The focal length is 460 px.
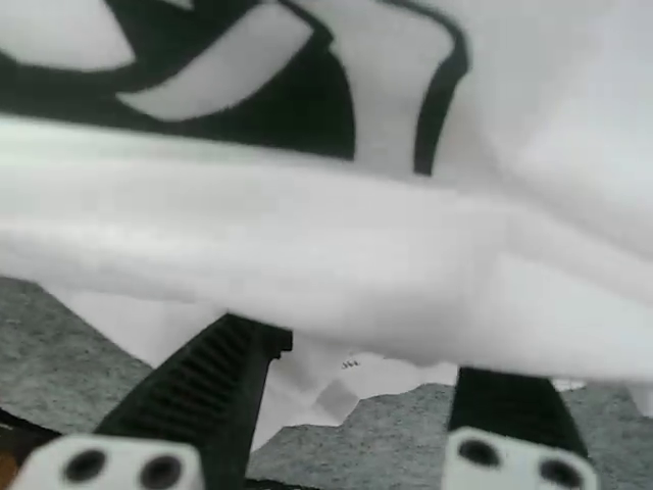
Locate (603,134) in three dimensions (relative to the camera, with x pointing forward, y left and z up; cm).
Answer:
(8.6, -5.2, 1.9)

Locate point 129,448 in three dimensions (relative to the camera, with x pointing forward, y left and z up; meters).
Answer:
(0.074, 0.031, -0.033)

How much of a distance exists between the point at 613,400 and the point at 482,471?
0.361ft

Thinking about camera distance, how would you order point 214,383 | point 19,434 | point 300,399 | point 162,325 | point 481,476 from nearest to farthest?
1. point 481,476
2. point 214,383
3. point 162,325
4. point 300,399
5. point 19,434

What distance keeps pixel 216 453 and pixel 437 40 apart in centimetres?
7.8

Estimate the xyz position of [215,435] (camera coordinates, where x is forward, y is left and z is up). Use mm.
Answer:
(82, 19, -34)

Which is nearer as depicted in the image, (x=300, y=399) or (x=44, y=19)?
(x=44, y=19)

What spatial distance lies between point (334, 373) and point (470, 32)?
0.357 feet

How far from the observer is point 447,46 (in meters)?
0.076

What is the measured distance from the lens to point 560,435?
7.9 centimetres

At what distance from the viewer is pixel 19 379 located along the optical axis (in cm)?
16.4

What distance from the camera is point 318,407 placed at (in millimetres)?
165

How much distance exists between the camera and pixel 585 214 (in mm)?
96

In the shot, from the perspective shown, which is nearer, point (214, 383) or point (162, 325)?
point (214, 383)

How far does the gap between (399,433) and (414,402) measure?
0.025 m

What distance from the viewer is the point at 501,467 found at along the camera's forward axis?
0.237 ft

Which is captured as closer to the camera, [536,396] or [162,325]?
[536,396]

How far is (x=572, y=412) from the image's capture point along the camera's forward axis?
0.161 m

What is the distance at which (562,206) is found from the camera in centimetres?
9.5

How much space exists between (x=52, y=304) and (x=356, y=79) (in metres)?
0.107

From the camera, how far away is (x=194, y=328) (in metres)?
0.135

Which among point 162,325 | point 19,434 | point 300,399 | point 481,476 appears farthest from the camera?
point 19,434

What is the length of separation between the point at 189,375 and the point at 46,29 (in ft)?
0.221
